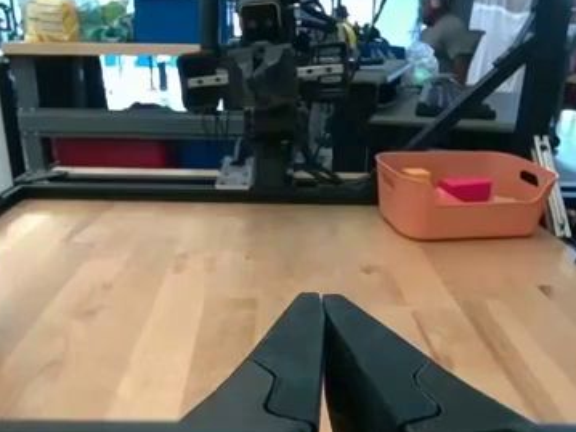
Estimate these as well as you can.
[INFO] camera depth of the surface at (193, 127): 243.7 cm
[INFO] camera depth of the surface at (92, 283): 50.8 cm
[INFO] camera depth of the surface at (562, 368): 40.0 cm
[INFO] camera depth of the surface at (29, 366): 37.9 cm
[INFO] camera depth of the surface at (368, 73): 116.6 cm
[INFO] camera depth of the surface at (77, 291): 49.3 cm
